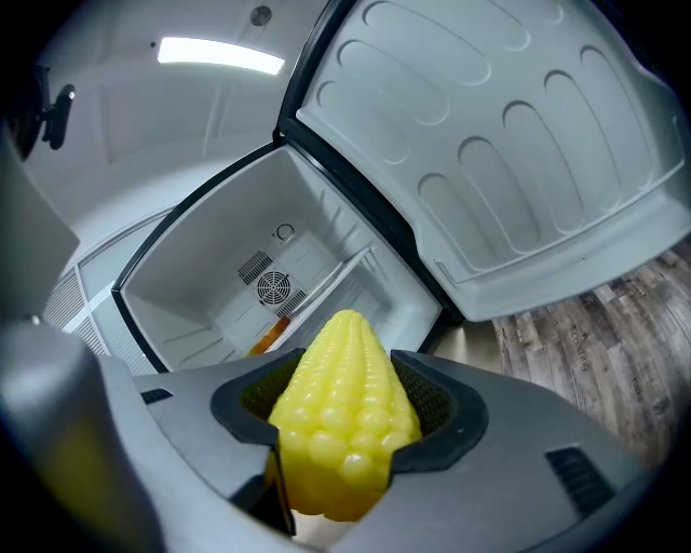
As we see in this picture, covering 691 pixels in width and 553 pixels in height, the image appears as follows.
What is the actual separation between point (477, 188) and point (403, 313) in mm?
285

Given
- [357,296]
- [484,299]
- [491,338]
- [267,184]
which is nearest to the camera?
[484,299]

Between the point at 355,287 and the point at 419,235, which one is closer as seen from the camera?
the point at 419,235

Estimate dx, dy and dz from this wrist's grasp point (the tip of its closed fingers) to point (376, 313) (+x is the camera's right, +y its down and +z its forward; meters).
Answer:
(0.088, 0.061, 0.337)

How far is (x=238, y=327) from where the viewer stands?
1.148 feet

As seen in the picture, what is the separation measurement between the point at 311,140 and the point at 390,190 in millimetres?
133

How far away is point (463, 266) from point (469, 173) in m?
0.11

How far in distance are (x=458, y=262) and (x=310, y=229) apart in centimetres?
34.6

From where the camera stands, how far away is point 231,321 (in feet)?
1.14

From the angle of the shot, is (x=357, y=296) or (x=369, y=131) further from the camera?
(x=357, y=296)

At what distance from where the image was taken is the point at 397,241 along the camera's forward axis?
0.23 m

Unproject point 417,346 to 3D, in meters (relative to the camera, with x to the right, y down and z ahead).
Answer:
(0.120, 0.125, 0.252)

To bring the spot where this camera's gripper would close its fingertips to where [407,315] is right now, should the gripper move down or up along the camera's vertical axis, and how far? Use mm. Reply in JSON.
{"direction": "down", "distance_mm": 40}

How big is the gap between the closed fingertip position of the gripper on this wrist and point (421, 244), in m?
0.14

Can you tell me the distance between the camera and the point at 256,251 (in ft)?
1.28

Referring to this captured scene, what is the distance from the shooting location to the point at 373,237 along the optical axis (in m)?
0.27

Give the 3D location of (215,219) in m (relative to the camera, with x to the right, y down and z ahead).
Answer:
(-0.231, -0.093, 0.233)

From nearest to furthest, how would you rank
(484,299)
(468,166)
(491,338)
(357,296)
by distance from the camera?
(468,166) < (484,299) < (491,338) < (357,296)

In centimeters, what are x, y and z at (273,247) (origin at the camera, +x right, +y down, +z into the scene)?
(-19.4, -6.6, 40.6)

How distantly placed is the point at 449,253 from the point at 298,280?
0.34 m

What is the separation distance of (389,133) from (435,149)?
0.180 ft

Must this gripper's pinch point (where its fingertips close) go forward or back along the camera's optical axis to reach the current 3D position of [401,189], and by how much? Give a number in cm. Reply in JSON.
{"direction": "forward", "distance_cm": 7.8}

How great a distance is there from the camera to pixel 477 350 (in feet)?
0.67

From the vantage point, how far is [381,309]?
1.444 feet

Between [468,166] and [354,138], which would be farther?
[354,138]

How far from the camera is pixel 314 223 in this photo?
0.37m

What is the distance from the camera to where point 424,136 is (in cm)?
13.2
